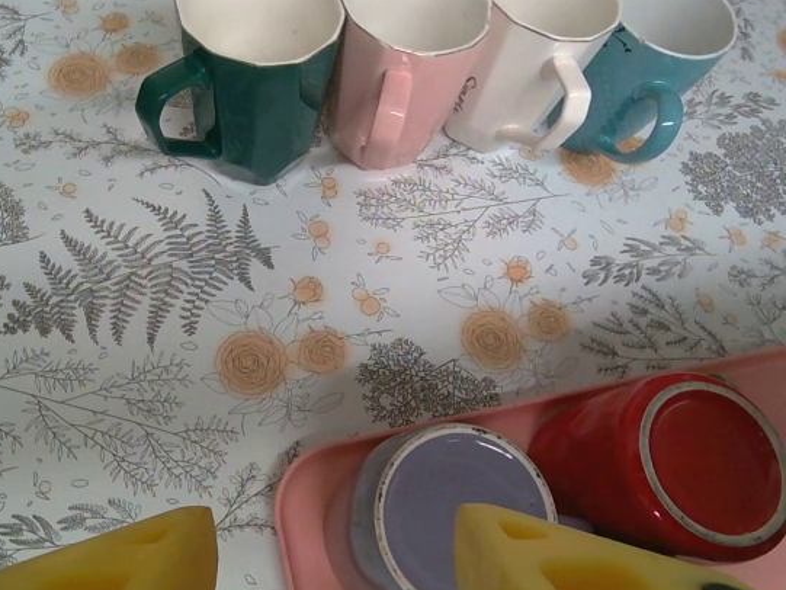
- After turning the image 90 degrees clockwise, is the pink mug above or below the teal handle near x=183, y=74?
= below
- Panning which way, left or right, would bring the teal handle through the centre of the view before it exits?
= left
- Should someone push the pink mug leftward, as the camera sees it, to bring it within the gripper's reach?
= yes
